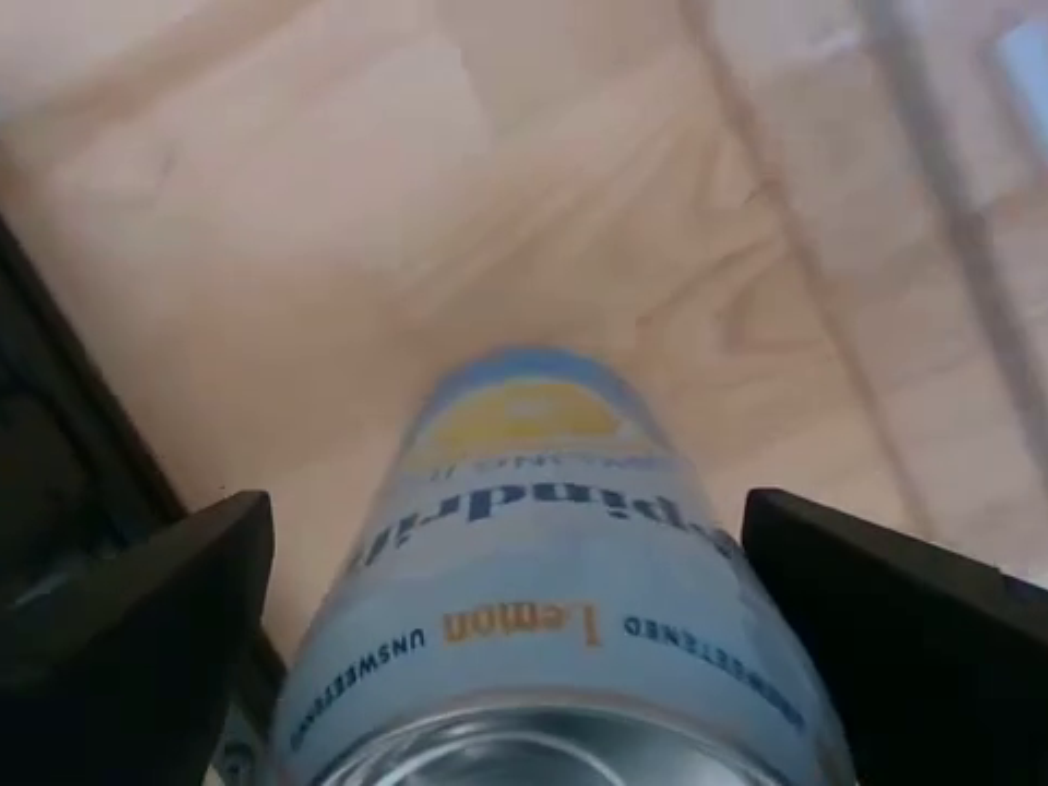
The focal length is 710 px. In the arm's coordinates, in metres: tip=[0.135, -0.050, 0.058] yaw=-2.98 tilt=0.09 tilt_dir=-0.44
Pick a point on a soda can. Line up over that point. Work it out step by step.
Soda can: at (525, 446)
Where the gripper would land: (505, 525)
Offset right in the image ≈ 0.003 m
Offset up in the image ≈ 0.016 m
Image right, in the arm's axes = (cos(yaw), sin(yaw)) = (cos(-2.98), sin(-2.98)) = (-0.987, -0.161)
Image up, in the arm's axes = (-sin(yaw), cos(yaw)) = (0.161, -0.987)
Move = offset right × image right + offset up × image up = 0.003 × (-0.987, -0.161) + 0.016 × (0.161, -0.987) = (0.000, -0.016) m
Target = tip + move = (0.135, -0.050) + (0.000, -0.016) = (0.135, -0.066) m
Length of the move = √(0.000² + (-0.016)²) = 0.016 m
Lined up before the move (within 0.02 m)? 0.016 < 0.02, so yes
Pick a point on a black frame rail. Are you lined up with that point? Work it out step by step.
Black frame rail: at (92, 420)
Where the gripper would land: (505, 525)
Offset right in the image ≈ -0.104 m
Offset up in the image ≈ -0.006 m (measured parallel to the ground, though from here the point appears above the landing spot)
Image right, in the arm's axes = (cos(yaw), sin(yaw)) = (cos(-2.98), sin(-2.98)) = (-0.987, -0.161)
Image up, in the arm's axes = (-sin(yaw), cos(yaw)) = (0.161, -0.987)
Move = offset right × image right + offset up × image up = -0.104 × (-0.987, -0.161) + (-0.006) × (0.161, -0.987) = (0.102, 0.023) m
Target = tip + move = (0.135, -0.050) + (0.102, 0.023) = (0.237, -0.027) m
Length of the move = √(0.102² + 0.023²) = 0.105 m
Lined up (within 0.02 m)? 0.105 ≥ 0.02, so no
